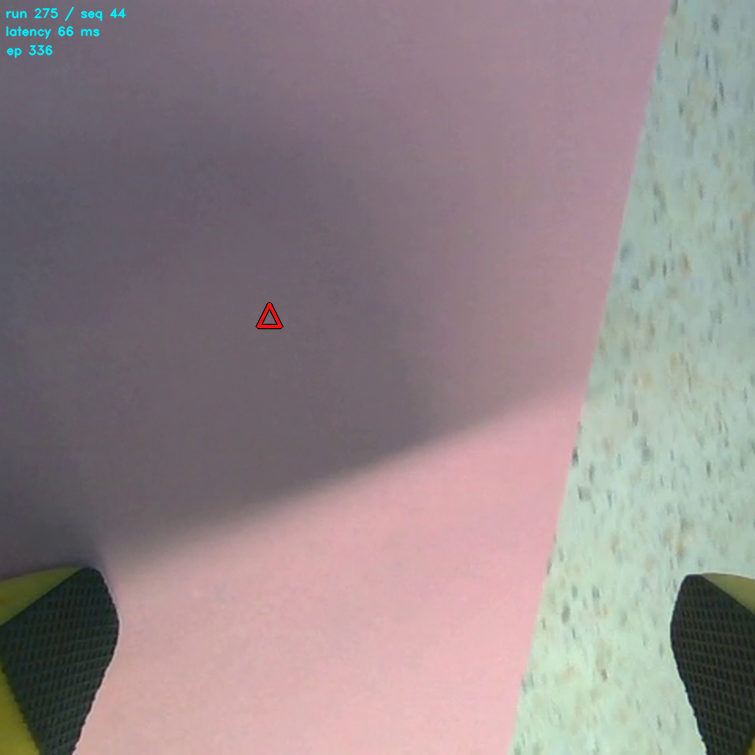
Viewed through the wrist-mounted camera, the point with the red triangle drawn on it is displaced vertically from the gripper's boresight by 0.037 m up.
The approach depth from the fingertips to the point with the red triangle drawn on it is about 0.023 m.
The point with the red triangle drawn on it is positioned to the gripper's left.
